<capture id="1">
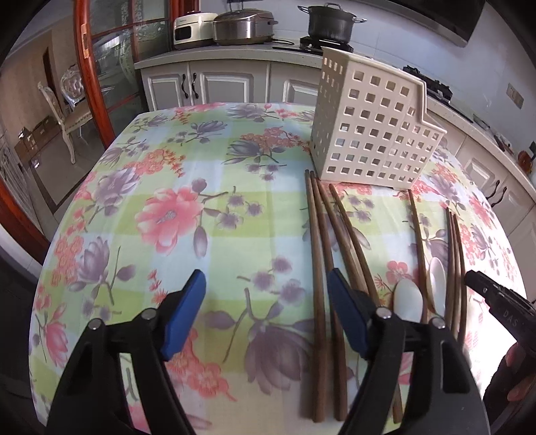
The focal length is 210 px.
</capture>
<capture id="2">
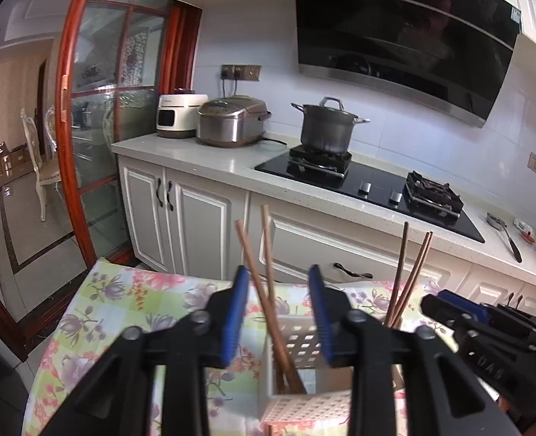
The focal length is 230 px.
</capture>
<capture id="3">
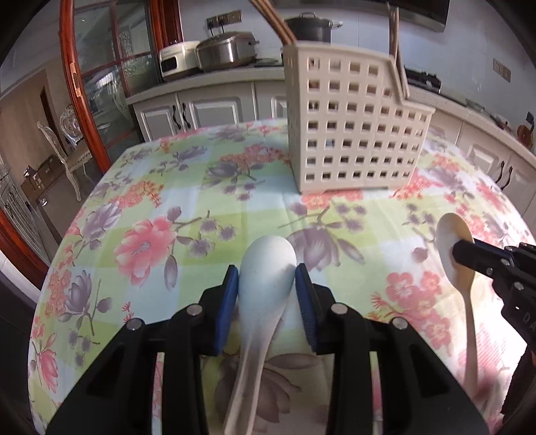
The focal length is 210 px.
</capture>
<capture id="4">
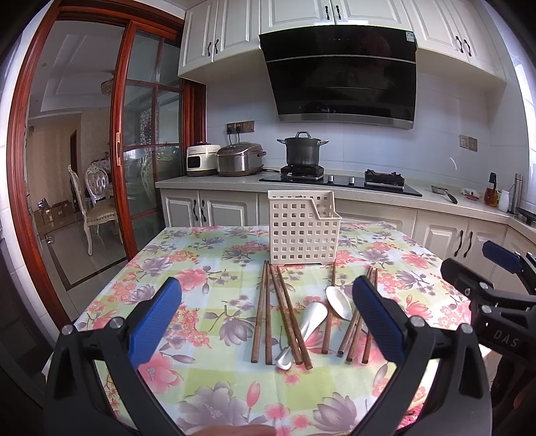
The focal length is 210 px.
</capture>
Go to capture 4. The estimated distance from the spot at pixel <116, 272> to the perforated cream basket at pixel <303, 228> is 202.9 cm.
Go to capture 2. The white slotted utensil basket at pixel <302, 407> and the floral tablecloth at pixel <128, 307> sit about 32.4 cm from each other.
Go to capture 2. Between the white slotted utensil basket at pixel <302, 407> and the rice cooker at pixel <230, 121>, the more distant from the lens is the rice cooker.
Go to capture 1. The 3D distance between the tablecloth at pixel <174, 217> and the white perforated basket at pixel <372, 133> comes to 22.0 cm.
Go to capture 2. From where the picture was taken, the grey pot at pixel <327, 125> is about 73.2 cm away.
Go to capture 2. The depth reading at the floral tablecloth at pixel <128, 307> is 33.4 cm.
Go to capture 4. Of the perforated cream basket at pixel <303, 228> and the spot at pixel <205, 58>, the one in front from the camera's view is the perforated cream basket at pixel <303, 228>.
